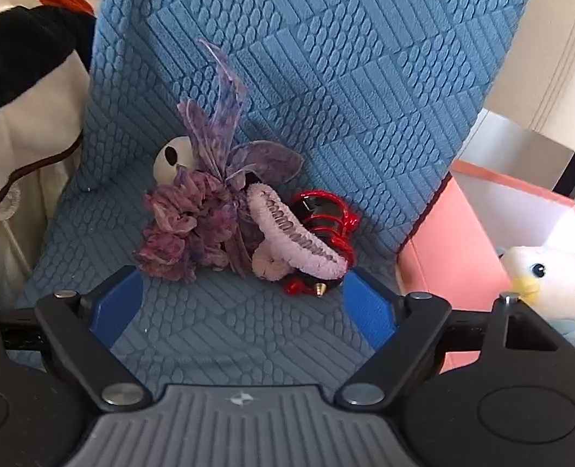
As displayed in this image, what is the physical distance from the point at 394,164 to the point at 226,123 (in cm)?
17.2

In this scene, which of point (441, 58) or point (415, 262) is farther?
point (415, 262)

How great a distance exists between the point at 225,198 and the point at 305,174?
0.098 meters

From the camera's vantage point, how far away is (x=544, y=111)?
1.504 ft

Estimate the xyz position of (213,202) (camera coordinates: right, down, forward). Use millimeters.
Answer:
(-64, -27, 352)

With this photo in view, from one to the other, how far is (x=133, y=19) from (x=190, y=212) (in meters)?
0.174

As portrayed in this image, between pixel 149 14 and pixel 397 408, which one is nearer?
pixel 397 408

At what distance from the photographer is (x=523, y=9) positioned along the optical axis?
11.22 inches

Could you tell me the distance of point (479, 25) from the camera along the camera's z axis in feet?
0.987

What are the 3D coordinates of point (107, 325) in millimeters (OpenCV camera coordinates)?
(-48, 26, 100)

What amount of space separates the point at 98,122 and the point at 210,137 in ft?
0.363

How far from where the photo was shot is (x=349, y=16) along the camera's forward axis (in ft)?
1.008

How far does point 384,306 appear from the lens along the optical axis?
109mm

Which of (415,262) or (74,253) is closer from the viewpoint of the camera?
(74,253)

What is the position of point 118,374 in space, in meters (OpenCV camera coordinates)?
(-0.030, 0.027, 0.066)

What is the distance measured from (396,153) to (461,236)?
0.106 m

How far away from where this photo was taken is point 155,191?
323 mm

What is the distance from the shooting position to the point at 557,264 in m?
0.360

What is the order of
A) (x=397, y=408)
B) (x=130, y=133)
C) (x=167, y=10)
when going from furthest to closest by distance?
(x=130, y=133), (x=167, y=10), (x=397, y=408)

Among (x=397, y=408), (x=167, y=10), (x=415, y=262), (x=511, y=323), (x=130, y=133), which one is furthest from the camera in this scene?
(x=415, y=262)

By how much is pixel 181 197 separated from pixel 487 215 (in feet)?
1.342

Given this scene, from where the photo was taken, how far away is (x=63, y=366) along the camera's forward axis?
0.069 metres

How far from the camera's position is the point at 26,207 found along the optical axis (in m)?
0.333
